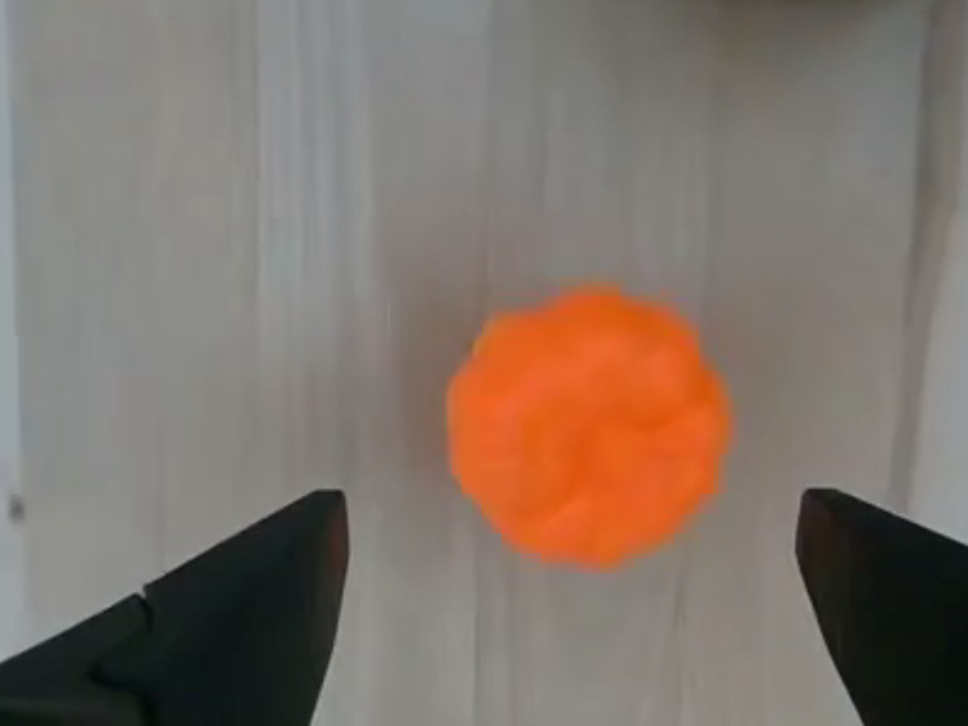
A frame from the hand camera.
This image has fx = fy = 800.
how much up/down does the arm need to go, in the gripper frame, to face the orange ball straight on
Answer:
0.9 cm up.
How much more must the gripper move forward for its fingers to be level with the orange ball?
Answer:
About 2.9 cm.
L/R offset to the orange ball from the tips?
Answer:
0.3 cm right.
